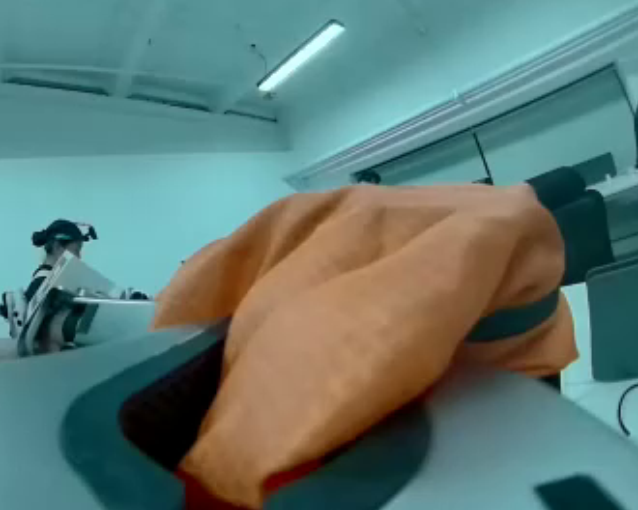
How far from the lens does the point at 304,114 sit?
3.847 meters

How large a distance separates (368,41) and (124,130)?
10.042 ft

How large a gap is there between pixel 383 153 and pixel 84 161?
3441 millimetres

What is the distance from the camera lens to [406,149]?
3516mm

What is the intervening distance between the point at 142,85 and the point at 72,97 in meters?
0.846

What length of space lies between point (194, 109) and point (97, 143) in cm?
136.1

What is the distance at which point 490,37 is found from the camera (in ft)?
7.592

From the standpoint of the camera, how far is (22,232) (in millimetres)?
1746

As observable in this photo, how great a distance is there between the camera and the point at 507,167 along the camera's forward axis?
306.1 centimetres

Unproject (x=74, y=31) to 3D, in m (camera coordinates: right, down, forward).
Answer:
(-2.155, -1.894, 1.504)

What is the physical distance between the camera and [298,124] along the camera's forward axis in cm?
395.5

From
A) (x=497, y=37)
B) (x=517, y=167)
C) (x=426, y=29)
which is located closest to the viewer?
(x=497, y=37)

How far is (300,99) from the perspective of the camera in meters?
3.826

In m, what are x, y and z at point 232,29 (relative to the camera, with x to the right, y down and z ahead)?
(-0.787, -2.215, 2.244)

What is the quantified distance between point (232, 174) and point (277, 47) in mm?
1639

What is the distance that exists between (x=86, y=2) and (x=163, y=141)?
169.9 cm

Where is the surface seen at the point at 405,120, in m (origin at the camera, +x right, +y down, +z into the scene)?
(0.962, -1.359, 2.896)

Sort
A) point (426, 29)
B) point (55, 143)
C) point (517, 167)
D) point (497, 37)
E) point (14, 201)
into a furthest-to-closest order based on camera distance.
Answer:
point (517, 167) → point (426, 29) → point (497, 37) → point (55, 143) → point (14, 201)

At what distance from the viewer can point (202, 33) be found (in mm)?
2160

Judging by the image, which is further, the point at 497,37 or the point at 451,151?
the point at 451,151

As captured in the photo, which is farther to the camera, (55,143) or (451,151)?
(451,151)

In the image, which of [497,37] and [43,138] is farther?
[497,37]

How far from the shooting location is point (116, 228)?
7.783ft
